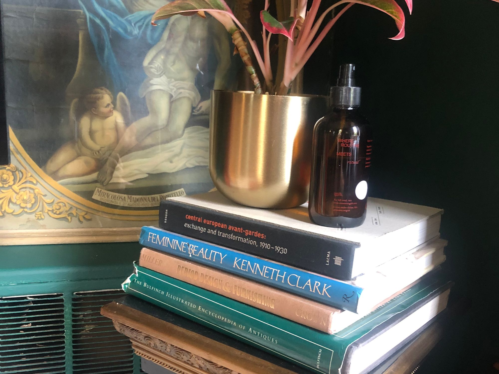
Question: Is the brass pot small enough across to fit a 6 cm opening?
Answer: no

Question: Need to know how long the amber glass spray bottle is before moving on. [cm]
Answer: approx. 16.9 cm

Question: how wide the black spray nozzle located at (345, 88) is? [cm]
Answer: approx. 3.0 cm

